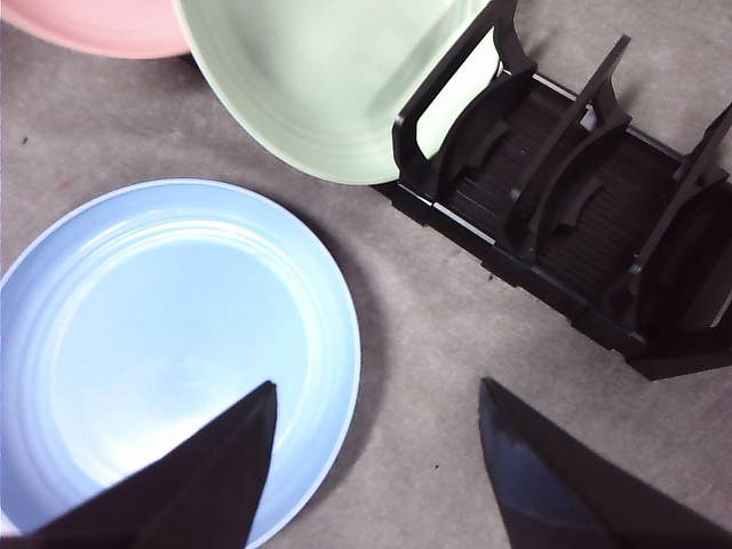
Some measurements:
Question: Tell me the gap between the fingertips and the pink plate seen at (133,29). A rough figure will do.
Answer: 26 centimetres away.

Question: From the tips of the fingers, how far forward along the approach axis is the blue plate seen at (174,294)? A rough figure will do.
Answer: I'd say 16 centimetres.

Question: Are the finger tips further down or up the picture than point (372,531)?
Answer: In the picture, the finger tips appear further up.

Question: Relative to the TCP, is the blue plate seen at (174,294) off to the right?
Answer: No.

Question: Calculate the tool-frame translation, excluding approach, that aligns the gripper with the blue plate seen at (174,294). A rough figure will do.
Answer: Move the gripper 11 centimetres left and 4 centimetres down.

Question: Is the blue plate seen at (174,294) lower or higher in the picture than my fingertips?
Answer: In the picture, the blue plate seen at (174,294) appears higher than the fingertips.

